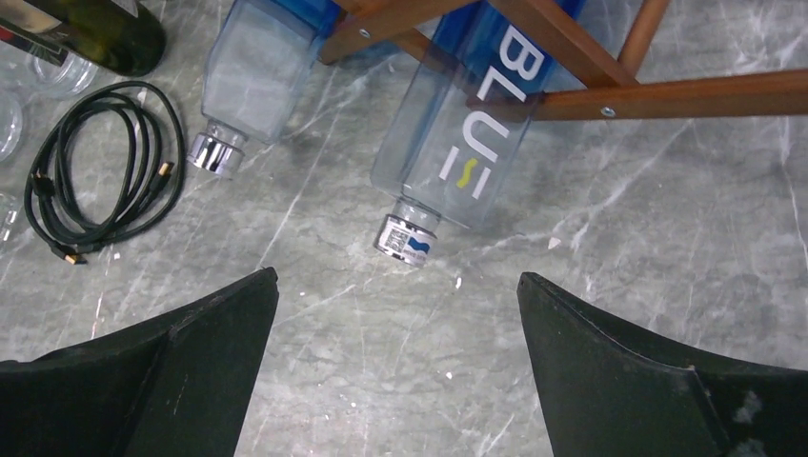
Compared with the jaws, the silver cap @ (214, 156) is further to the left in the image.
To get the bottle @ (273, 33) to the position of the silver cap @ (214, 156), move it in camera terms 4.4 cm left, 8.0 cm down and 1.0 cm forward.
